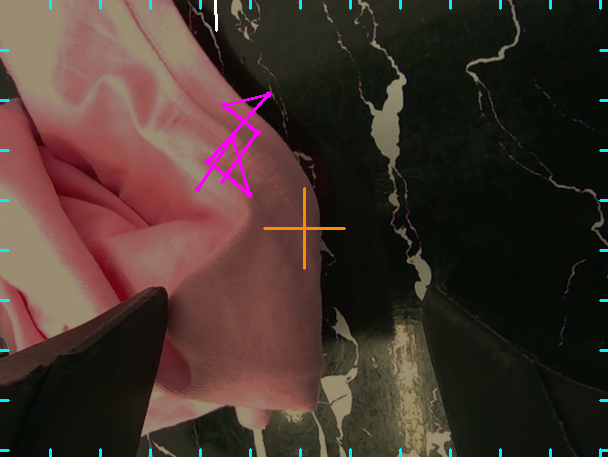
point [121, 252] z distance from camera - 164 mm.
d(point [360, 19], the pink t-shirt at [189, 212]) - 92 mm.
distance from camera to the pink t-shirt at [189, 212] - 167 mm.
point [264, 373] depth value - 143 mm.
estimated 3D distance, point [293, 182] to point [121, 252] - 68 mm.
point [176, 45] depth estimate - 182 mm.
